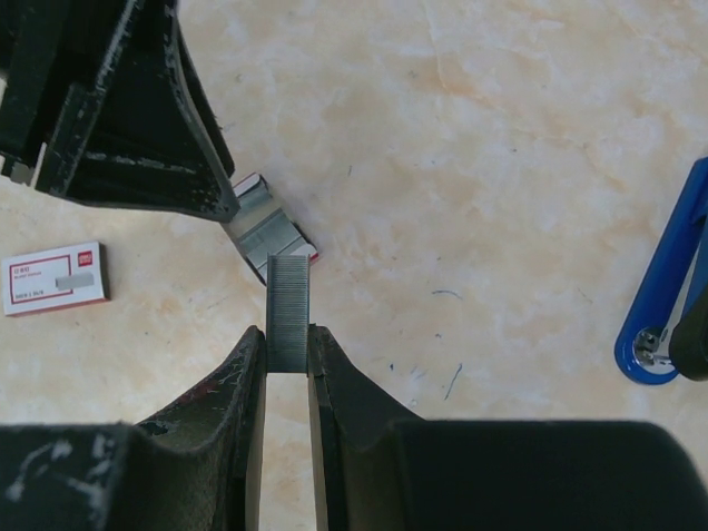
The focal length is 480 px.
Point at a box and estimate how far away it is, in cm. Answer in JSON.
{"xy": [52, 278], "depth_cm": 31.6}
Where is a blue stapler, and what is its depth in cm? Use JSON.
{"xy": [691, 331], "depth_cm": 24.3}
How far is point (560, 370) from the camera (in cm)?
29.7
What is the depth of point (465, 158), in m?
0.324
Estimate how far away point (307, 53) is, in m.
0.344
